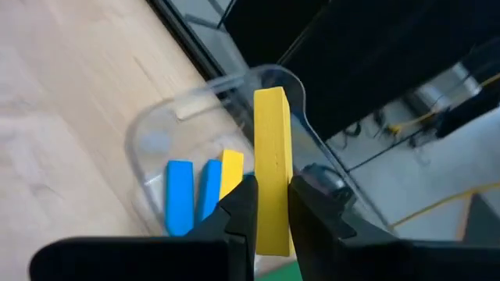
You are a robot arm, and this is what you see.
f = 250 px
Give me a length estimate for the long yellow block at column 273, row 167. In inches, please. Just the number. 3.0
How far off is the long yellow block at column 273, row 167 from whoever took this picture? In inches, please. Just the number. 4.5
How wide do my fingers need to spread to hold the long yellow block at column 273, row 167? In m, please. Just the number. 0.018
